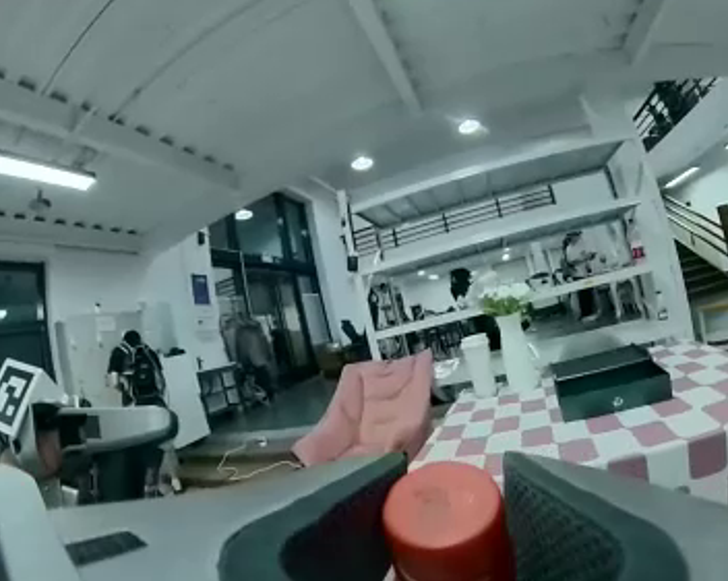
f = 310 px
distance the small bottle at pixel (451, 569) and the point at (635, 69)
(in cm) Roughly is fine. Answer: 337 cm or so.
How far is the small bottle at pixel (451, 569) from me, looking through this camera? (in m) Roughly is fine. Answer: About 0.07 m.
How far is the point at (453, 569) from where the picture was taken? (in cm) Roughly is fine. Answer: Roughly 7 cm from the viewpoint.
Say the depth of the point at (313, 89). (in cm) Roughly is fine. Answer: About 226 cm.
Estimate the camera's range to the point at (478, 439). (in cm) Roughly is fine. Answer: The point at (478, 439) sits about 61 cm away.
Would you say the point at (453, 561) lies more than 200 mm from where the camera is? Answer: No.
